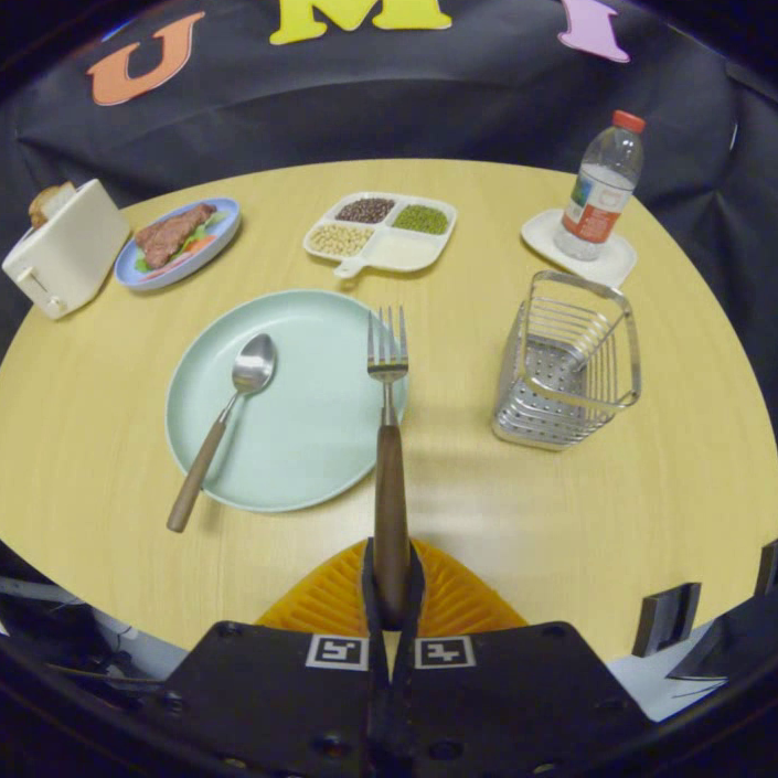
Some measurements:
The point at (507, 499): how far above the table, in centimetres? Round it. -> roughly 0 centimeters
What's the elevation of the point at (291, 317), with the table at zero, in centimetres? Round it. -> roughly 2 centimeters
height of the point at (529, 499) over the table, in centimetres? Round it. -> roughly 0 centimeters
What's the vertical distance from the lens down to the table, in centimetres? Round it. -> roughly 25 centimeters
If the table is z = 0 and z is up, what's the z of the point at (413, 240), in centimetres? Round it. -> roughly 2 centimeters
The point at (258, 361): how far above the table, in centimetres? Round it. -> roughly 2 centimeters
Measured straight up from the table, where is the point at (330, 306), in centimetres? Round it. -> roughly 3 centimeters
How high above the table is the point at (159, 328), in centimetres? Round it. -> roughly 2 centimeters
